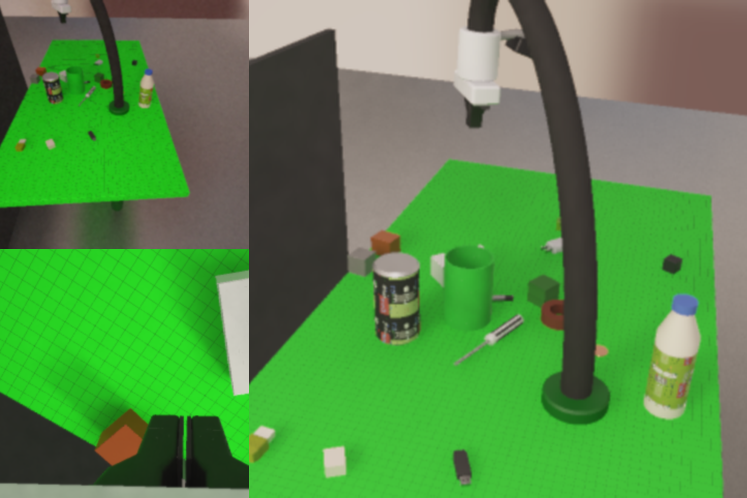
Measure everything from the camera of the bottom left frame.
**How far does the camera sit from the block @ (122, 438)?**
382 millimetres.

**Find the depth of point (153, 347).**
380 millimetres.

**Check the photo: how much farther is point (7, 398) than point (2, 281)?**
529 millimetres.

